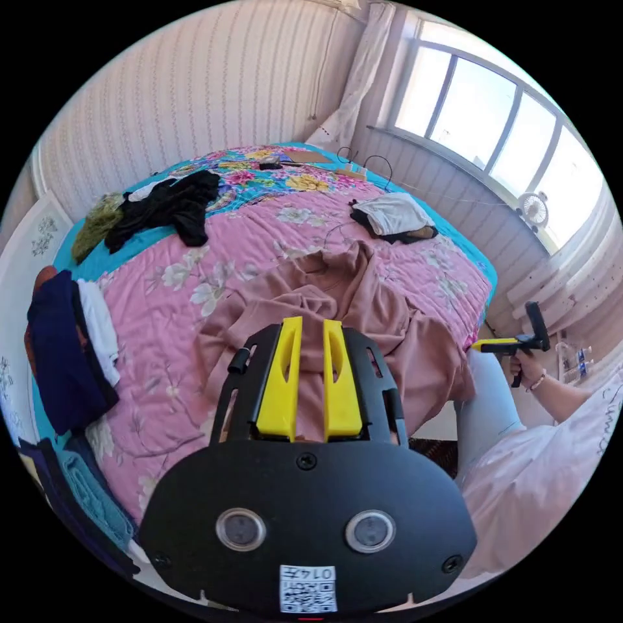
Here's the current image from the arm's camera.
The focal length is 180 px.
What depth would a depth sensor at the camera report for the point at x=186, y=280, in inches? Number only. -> 17.5
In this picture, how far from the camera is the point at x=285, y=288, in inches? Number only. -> 18.5
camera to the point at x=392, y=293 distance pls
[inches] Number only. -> 18.7
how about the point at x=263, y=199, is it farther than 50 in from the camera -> no
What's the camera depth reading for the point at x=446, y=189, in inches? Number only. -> 44.7
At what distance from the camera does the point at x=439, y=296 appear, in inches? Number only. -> 21.9
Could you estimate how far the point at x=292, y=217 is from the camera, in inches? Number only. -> 25.0
